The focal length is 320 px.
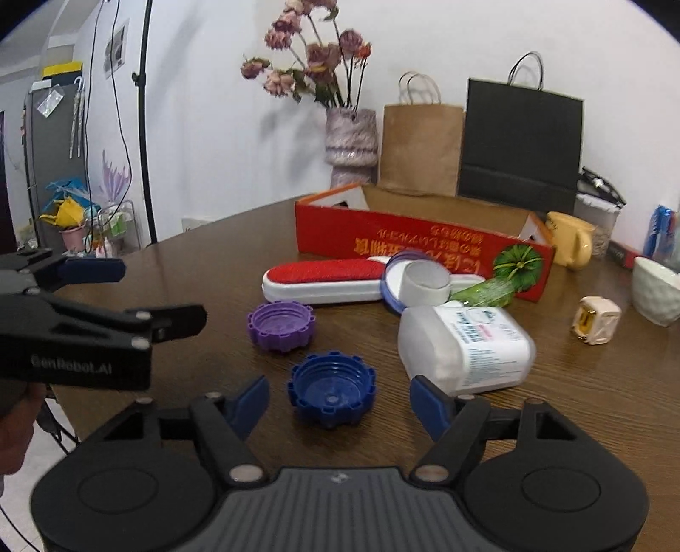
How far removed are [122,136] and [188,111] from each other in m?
0.753

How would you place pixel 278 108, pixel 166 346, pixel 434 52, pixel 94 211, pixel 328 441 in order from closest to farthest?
pixel 328 441 → pixel 166 346 → pixel 434 52 → pixel 278 108 → pixel 94 211

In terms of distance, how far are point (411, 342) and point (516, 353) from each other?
7.4 centimetres

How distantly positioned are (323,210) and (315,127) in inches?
23.29

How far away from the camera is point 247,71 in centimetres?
64.2

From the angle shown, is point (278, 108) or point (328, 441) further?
point (278, 108)

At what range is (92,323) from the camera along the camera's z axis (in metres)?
0.096

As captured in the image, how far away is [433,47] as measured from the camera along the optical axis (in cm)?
55.5

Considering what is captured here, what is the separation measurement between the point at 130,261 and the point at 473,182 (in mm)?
661

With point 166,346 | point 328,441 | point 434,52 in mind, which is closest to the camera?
point 328,441

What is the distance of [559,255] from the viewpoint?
1.445 ft

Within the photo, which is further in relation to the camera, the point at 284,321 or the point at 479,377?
the point at 284,321

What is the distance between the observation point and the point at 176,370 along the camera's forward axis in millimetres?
219

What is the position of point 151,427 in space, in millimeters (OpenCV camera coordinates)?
(-51, 32, 68)

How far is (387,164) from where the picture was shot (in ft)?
2.360

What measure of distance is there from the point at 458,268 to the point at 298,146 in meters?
0.740

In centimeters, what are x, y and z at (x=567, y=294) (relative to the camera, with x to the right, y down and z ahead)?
(30.3, -1.6, 34.6)

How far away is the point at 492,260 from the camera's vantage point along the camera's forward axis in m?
0.326

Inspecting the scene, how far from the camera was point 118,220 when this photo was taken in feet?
4.487

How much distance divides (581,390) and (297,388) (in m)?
0.224

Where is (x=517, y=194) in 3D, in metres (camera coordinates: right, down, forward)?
(0.357, -0.226, 0.543)

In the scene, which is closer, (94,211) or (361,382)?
(361,382)

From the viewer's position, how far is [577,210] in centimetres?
49.0
